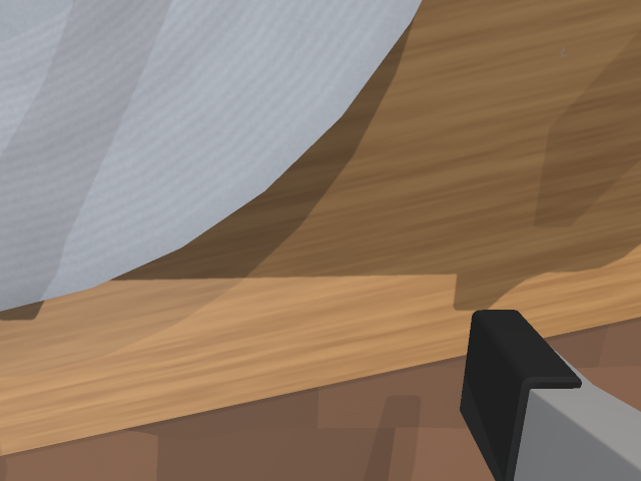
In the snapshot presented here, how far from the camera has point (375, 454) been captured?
0.437 feet

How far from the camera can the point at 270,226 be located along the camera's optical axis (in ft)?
0.359

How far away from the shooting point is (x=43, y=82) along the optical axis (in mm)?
89

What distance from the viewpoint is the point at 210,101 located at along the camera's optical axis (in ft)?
0.283

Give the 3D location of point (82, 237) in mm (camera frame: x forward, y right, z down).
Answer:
(88, -39, 0)

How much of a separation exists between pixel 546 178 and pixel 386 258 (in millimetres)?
35

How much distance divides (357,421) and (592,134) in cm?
7.8

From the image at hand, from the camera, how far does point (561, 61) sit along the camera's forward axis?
4.12 inches

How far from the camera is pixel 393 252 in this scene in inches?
4.49

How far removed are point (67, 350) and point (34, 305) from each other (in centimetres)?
1.2

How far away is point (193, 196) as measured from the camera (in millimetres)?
87

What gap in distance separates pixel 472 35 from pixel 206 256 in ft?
0.211

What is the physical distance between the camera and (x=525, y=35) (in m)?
0.102

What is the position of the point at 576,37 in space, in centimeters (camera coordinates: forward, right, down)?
(10.4, 4.6, -3.7)

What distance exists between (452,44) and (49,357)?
0.101 metres

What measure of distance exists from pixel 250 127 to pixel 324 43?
17 mm

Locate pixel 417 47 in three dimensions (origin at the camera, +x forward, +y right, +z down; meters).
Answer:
(0.101, 0.017, -0.035)

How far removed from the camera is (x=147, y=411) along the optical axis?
0.121 meters
